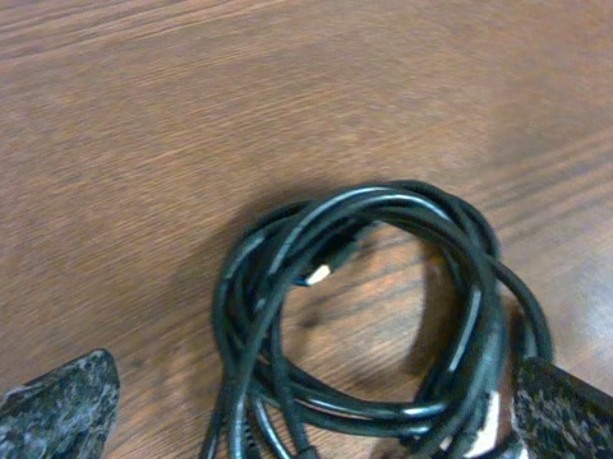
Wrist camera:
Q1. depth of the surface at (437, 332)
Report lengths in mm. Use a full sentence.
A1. Looking through the camera, the surface at (437, 332) is about 192 millimetres away.

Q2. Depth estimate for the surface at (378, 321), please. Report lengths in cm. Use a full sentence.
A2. The surface at (378, 321) appears at a camera distance of 18.9 centimetres.

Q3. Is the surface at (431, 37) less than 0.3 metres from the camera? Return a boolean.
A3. True

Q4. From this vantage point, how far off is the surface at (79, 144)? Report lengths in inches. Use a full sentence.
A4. The estimated depth of the surface at (79, 144) from the camera is 7.5 inches.

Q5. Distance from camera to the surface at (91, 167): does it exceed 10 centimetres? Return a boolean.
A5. True

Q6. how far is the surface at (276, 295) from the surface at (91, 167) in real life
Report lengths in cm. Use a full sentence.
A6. The estimated distance from the surface at (276, 295) to the surface at (91, 167) is 10.4 centimetres.

